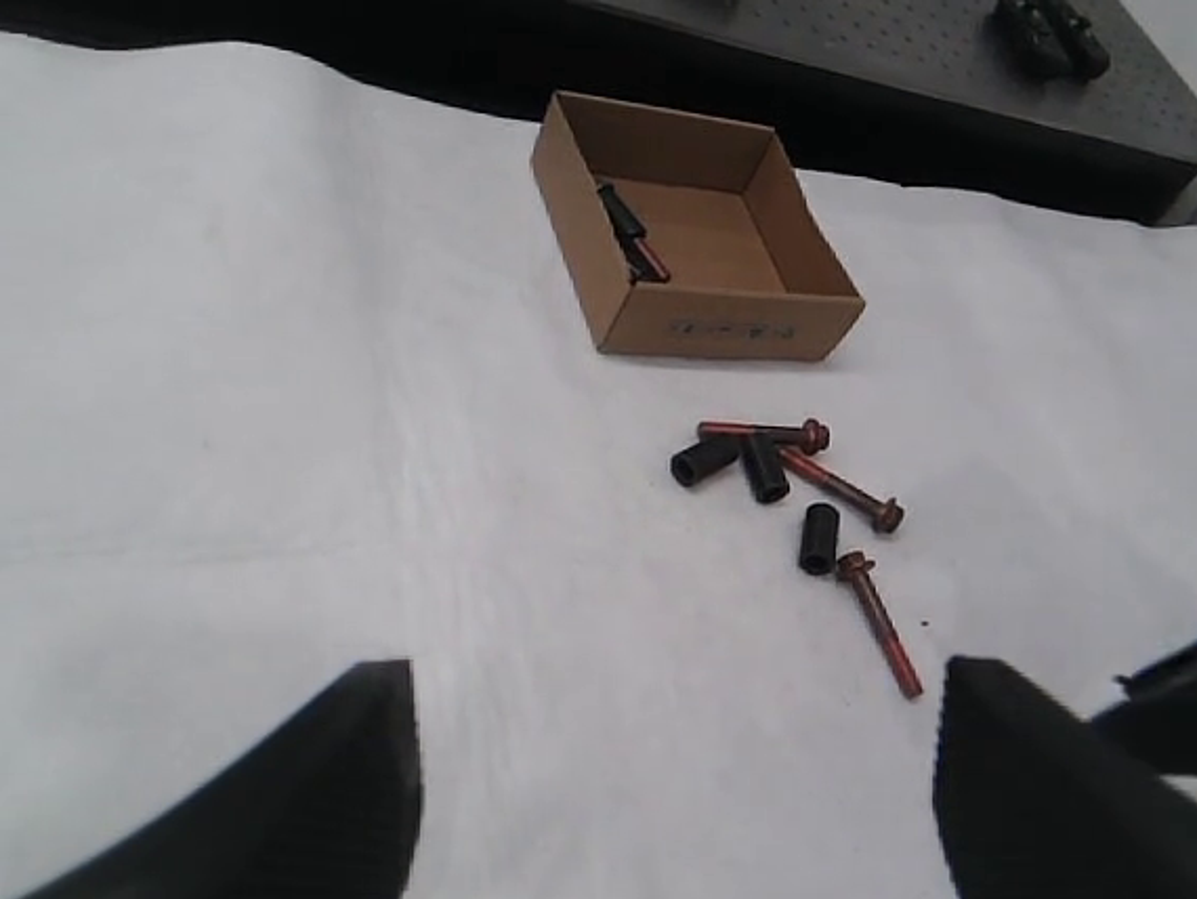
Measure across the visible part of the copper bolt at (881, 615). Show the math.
Physical size ≈ 7.4 cm
Endpoints: (846, 553), (923, 688)
Size in pixels = √((923 - 846)² + (688 - 553)²) = 155 px
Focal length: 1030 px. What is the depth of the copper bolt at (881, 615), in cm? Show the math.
Depth = focal length × physical size / size in pixels = 1030 × 7.4 / 155 = 49.2 cm
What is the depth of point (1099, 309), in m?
0.813
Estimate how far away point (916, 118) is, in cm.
80.8
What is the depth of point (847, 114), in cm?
78.7
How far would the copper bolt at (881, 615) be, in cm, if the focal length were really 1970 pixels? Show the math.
Depth = focal length × physical size / size in pixels = 1970 × 7.4 / 155 = 94.1 cm
